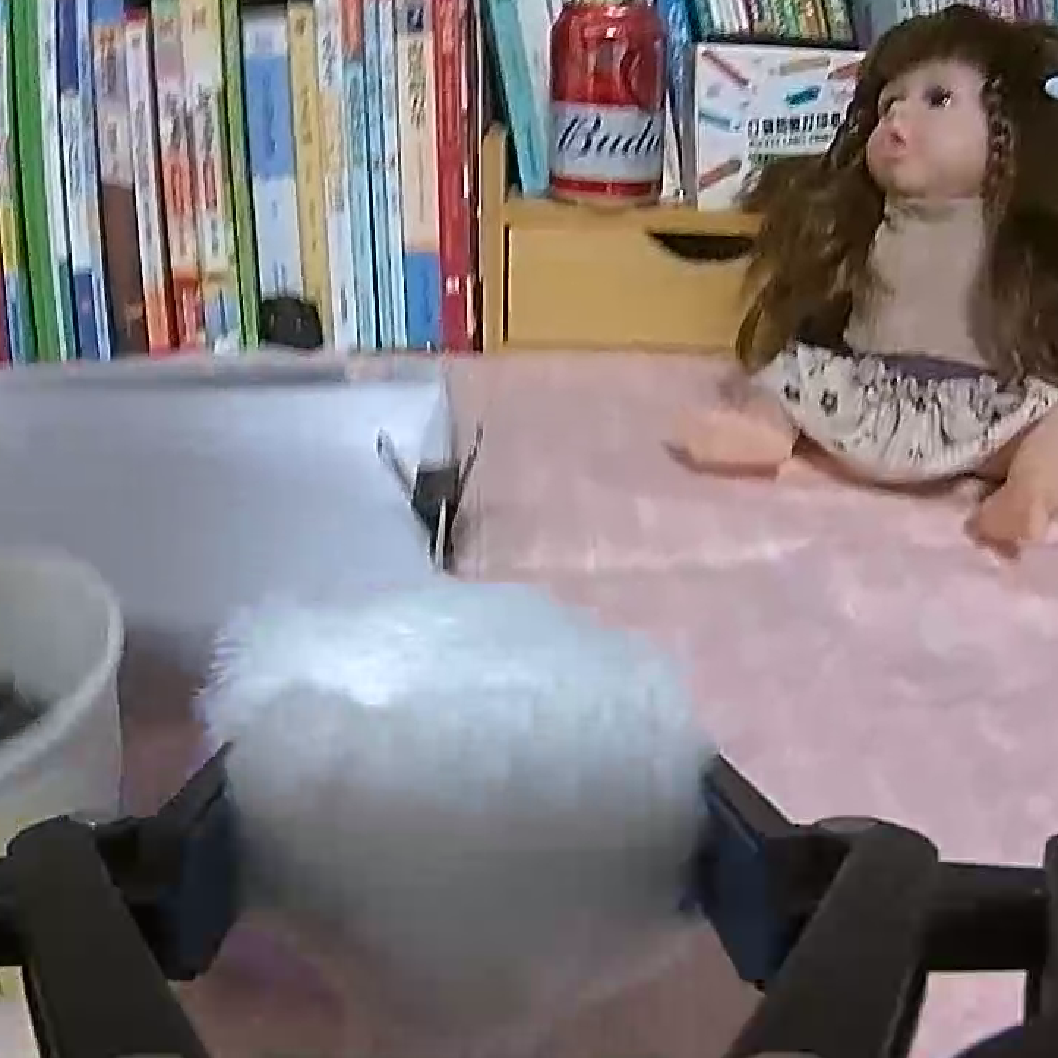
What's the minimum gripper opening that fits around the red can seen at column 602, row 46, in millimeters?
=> Approx. 61 millimeters
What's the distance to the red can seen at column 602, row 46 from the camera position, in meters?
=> Approx. 0.55 meters
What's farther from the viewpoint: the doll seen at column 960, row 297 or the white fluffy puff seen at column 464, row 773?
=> The doll
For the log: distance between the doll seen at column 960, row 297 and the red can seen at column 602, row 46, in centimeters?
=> Approx. 24 centimeters
